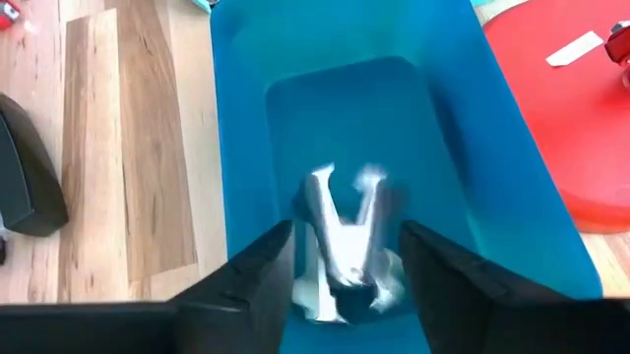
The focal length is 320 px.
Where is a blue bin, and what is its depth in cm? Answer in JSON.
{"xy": [361, 83], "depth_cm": 21.8}
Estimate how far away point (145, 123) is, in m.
0.227
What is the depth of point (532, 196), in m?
0.128
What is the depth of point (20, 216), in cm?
18.0
